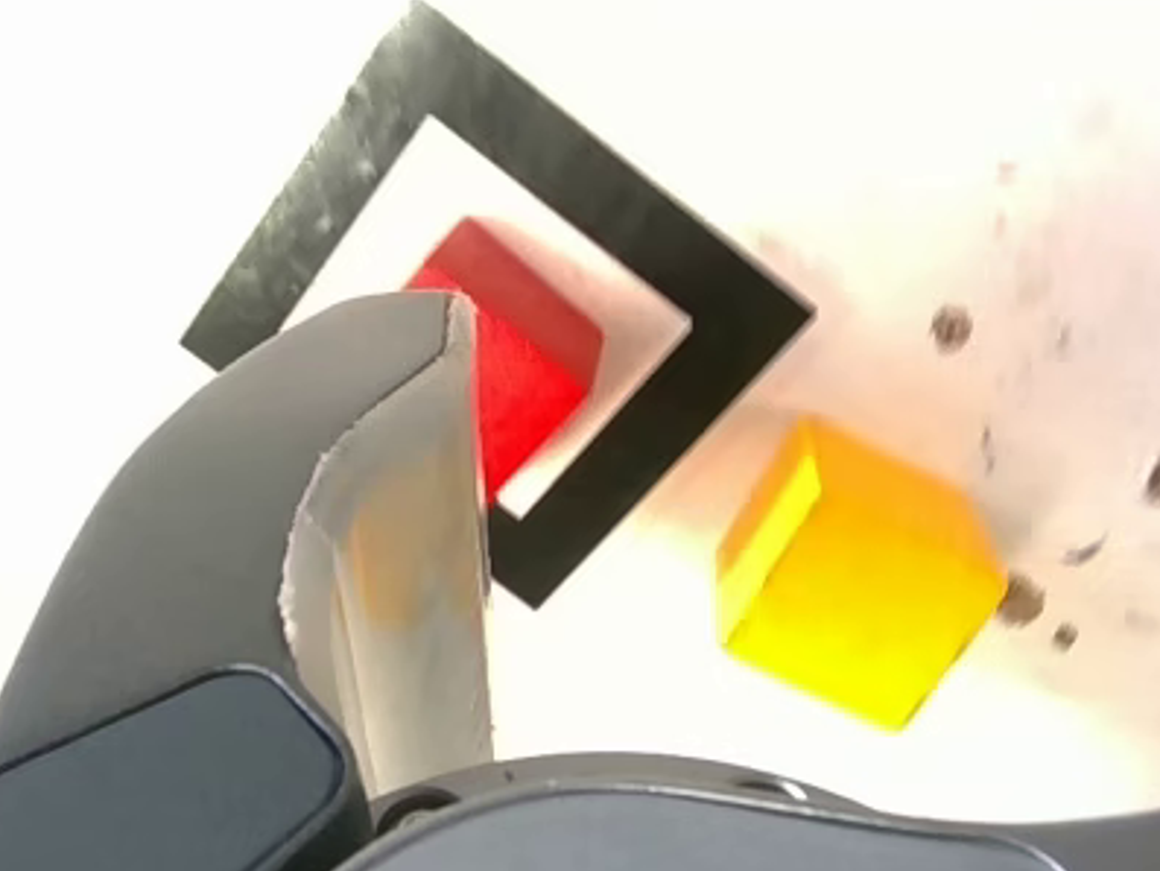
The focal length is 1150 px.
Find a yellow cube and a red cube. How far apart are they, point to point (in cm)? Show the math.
Yellow cube: at (857, 562), depth ≈ 21.1 cm
Red cube: at (539, 343), depth ≈ 21.0 cm
Difference in the image plane ≈ 7.2 cm
Depth difference = 21.1 − 21.0 = 0.1 cm
Distance = √(difference in the image plane² + depth difference²) = √(7.2² + 0.1²) = 7.2 cm
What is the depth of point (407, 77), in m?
0.23
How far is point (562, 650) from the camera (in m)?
0.28
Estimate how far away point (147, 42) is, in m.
0.24
